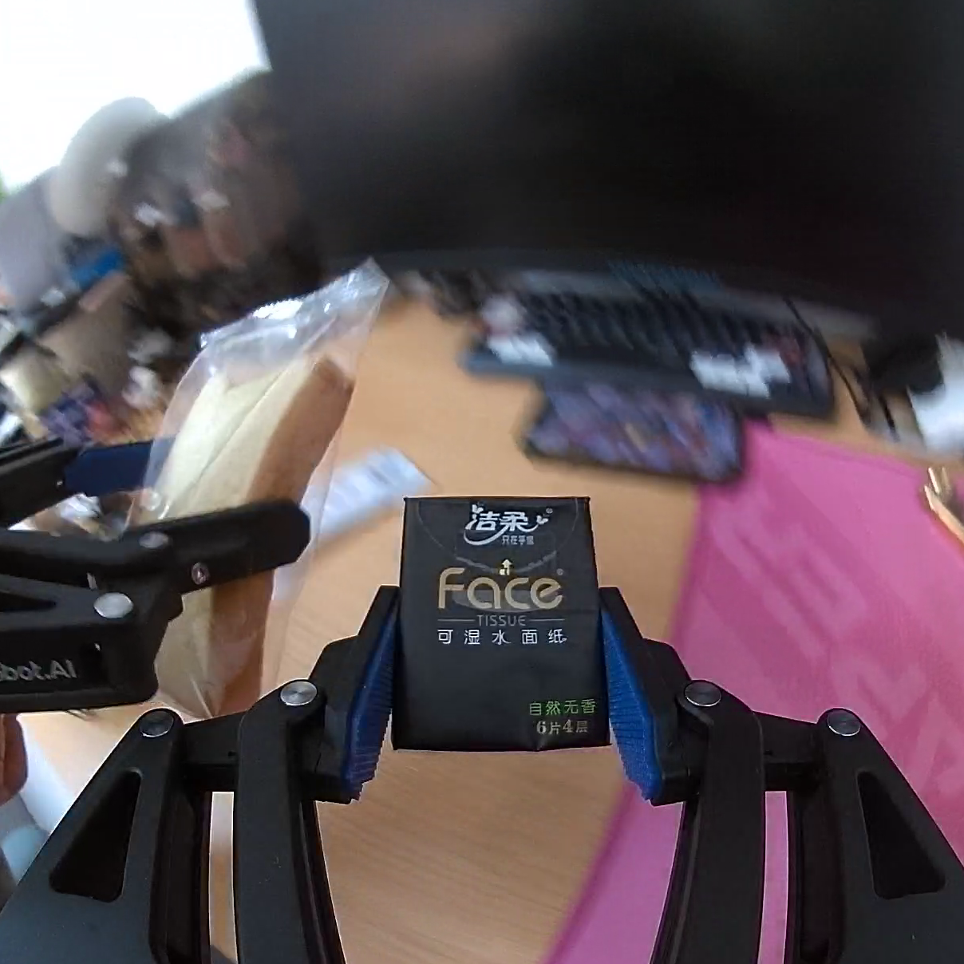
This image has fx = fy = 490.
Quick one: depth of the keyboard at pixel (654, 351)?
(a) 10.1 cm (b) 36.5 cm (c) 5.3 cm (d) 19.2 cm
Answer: b
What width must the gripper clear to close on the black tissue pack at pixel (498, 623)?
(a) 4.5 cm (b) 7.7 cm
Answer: a
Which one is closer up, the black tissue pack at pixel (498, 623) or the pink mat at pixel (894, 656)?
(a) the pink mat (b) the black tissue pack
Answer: b
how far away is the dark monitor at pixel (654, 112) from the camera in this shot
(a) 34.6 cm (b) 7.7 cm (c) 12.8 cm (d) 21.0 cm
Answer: d
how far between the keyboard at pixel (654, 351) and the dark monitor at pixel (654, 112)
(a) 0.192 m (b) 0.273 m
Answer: a
